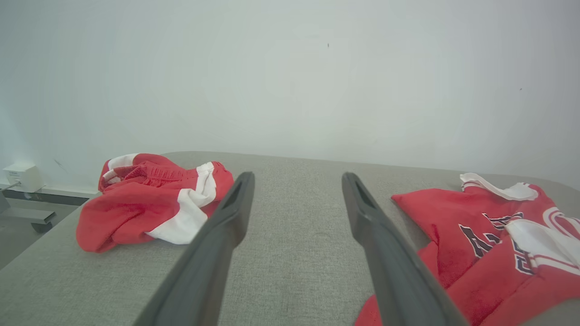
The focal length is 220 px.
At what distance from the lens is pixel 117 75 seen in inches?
23.04

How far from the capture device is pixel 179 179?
300 millimetres

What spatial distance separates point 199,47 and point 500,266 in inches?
28.09

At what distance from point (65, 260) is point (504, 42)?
3.217 feet

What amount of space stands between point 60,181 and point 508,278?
1.18 m

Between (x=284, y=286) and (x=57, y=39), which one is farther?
(x=57, y=39)

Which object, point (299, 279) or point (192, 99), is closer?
point (299, 279)

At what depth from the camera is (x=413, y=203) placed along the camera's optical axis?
0.31 meters

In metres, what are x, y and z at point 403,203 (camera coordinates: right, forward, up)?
(0.171, 0.322, -0.048)

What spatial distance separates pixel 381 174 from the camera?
0.45 metres

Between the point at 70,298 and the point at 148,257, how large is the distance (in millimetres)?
75

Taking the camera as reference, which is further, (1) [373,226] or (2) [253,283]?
(2) [253,283]

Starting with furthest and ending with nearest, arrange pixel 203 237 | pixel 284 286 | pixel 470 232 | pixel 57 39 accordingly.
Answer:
1. pixel 57 39
2. pixel 470 232
3. pixel 284 286
4. pixel 203 237

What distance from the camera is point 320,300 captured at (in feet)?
0.69

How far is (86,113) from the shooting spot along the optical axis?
24.85 inches

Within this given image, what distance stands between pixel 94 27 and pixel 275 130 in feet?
1.78

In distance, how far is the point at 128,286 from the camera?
8.34 inches

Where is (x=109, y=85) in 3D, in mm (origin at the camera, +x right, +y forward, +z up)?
(-508, 597, 244)

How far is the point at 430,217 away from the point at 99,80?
0.84 m

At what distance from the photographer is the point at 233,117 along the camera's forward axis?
632 mm

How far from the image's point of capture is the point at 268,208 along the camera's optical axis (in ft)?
1.04

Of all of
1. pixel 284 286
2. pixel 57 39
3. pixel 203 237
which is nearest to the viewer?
pixel 203 237

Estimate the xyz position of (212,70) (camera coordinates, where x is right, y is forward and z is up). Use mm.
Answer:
(-204, 580, 271)
